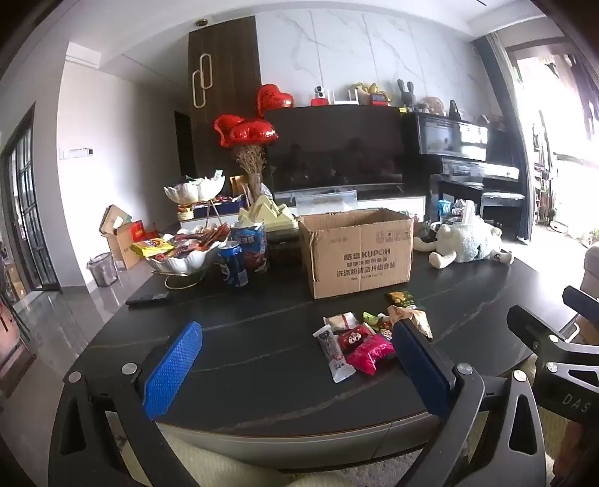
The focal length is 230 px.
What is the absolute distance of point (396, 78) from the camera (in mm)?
1539

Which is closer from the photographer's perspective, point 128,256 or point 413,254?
point 413,254

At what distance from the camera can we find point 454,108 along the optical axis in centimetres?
142.4

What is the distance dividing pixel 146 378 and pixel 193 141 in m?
2.164

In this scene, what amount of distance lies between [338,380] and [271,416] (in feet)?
0.349

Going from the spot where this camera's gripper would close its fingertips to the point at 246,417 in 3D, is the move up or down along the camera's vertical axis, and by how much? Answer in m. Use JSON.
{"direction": "down", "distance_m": 0.179}

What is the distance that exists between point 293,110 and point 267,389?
1865mm

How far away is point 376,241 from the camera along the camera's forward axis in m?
0.444

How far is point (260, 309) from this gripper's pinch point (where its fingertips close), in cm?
36.1

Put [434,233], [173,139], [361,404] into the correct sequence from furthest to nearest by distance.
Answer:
1. [173,139]
2. [434,233]
3. [361,404]

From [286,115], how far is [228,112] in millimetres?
516

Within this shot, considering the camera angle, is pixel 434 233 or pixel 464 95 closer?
pixel 434 233

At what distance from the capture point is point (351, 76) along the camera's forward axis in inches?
61.36

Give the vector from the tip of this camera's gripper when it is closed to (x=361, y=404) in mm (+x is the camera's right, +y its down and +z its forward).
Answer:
(85, 160, 115)

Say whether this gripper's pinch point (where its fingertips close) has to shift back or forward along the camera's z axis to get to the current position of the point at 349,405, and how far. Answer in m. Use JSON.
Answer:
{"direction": "forward", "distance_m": 0.116}

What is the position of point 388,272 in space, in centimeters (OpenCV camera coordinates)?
(20.1, 3.9, 47.5)

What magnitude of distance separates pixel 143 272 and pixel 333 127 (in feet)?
6.892

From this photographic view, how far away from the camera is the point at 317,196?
718 millimetres

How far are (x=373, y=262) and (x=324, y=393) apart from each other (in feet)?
0.932

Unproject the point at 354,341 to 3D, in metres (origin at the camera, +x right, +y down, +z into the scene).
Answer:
(0.092, 0.139, 0.342)

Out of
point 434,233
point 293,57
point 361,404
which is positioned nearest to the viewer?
point 361,404

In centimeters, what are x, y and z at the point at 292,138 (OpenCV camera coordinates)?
(-3.6, -93.2, 168.2)

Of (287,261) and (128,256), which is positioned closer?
(287,261)

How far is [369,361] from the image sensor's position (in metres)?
0.285

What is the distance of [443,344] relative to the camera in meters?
0.306

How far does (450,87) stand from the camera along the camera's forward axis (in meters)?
1.519

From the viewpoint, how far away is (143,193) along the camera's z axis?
2471 millimetres
